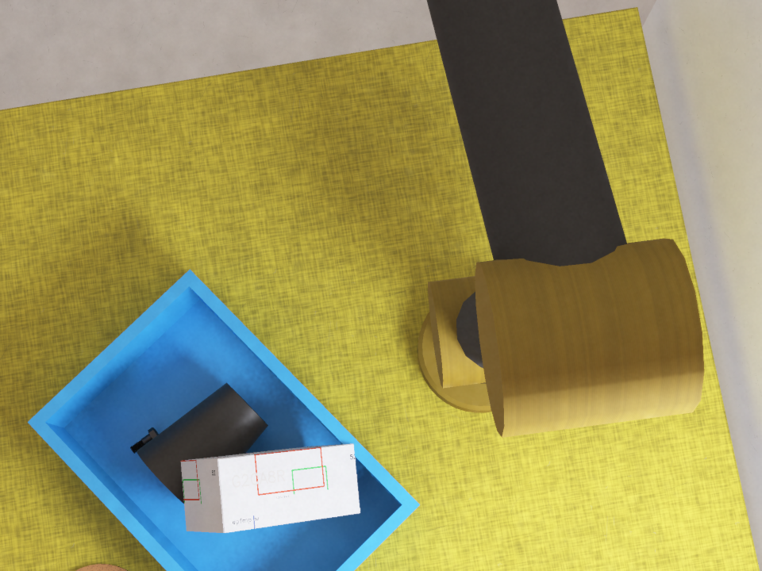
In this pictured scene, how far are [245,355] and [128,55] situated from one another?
0.965 metres

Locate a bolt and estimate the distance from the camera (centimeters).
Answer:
(144, 440), 123.7 centimeters

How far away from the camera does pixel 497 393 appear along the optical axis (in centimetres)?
65.7

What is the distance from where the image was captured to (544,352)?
2.051 feet

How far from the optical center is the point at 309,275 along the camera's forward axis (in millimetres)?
1279

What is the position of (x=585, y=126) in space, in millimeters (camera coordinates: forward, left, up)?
(681, -106, 83)

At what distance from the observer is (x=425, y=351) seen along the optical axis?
1.230 meters

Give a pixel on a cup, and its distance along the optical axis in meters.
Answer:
(202, 436), 1.175 meters

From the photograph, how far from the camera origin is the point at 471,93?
0.690 metres

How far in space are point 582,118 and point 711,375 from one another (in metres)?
0.643

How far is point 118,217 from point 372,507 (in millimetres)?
377

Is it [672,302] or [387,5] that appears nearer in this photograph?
[672,302]

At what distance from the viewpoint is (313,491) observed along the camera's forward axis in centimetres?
114.5

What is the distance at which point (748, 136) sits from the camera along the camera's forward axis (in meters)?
1.133

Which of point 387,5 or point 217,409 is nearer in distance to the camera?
point 217,409

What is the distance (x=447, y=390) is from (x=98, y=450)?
33.7cm

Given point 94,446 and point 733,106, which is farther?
point 94,446

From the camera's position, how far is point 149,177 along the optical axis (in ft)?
4.252

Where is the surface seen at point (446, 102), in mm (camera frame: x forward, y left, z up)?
(1310, -66, 183)
